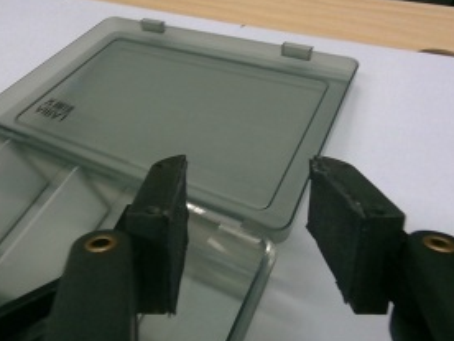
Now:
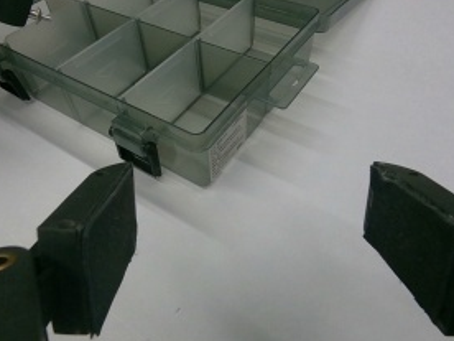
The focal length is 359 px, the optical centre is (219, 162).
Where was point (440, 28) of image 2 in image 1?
[451, 163]
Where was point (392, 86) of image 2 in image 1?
hidden
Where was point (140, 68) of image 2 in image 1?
hidden
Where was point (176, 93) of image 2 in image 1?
out of view
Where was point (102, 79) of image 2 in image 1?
out of view
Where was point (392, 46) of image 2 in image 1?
hidden
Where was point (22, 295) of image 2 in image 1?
on the gripper
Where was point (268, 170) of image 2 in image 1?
out of view
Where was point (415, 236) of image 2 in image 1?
on the gripper
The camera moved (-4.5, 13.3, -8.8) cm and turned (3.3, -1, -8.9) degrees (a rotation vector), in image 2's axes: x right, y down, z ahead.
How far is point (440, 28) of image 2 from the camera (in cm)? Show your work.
Match in image 1: (451, 163)
Lens distortion: small
Corrected for the turn = (451, 163) rotated by (-3.3, 1, 8.9) degrees = (456, 221)
Shift in y = 221 - 28 = 193 px
Pixels from centre = 221 - 162 = 59 px
Depth = (focal length * move down - pixels from centre * move ahead) / shift = (359 * 13.3 - 59 * (-8.8)) / 193 = (4774.7 - (-519.2)) / 193 = 5293.9 / 193 = 27.4 cm
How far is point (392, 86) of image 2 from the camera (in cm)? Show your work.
Match in image 1: hidden, so can't triangulate
Depth by eye: about 23.3 cm
